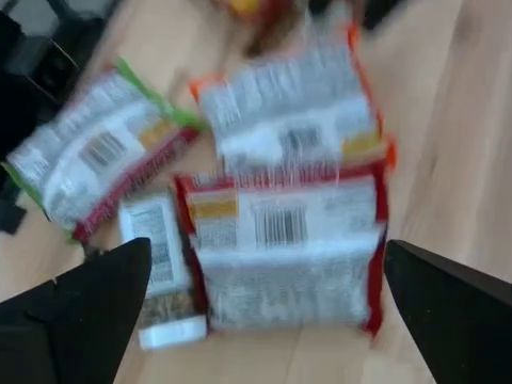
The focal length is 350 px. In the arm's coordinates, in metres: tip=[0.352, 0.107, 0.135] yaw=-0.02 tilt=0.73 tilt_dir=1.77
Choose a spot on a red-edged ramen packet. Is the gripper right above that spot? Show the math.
Red-edged ramen packet: pixel (285, 256)
Going straight down, the gripper lands at: (288, 282)
Error right in the picture ~ 0.000 m
Error up in the picture ~ 0.014 m
Picture right, in the arm's axes = (cos(yaw), sin(yaw)) = (cos(-0.02), sin(-0.02)) = (1.000, -0.020)
Picture up, in the arm's axes = (-sin(yaw), cos(yaw)) = (0.020, 1.000)
Move = error right * picture right + error up * picture up = 0.000 * (1.000, -0.020) + 0.014 * (0.020, 1.000) = (0.000, 0.014) m
Goal = tip + move = (0.352, 0.107) + (0.000, 0.014) = (0.352, 0.121) m
Distance to move = sqrt(0.000**2 + 0.014**2) = 0.014 m
Lined up (within 0.02 m)? 0.014 < 0.02, so yes
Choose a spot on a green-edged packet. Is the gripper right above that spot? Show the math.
Green-edged packet: pixel (93, 155)
Going straight down, the gripper lands at: (288, 282)
Error right in the picture ~ -0.142 m
Error up in the picture ~ 0.097 m
Picture right, in the arm's axes = (cos(yaw), sin(yaw)) = (cos(-0.02), sin(-0.02)) = (1.000, -0.020)
Picture up, in the arm's axes = (-sin(yaw), cos(yaw)) = (0.020, 1.000)
Move = error right * picture right + error up * picture up = -0.142 * (1.000, -0.020) + 0.097 * (0.020, 1.000) = (-0.140, 0.100) m
Goal = tip + move = (0.352, 0.107) + (-0.140, 0.100) = (0.212, 0.207) m
Distance to move = sqrt((-0.140)**2 + 0.100**2) = 0.172 m
Lined up (within 0.02 m)? 0.172 >= 0.02, so no
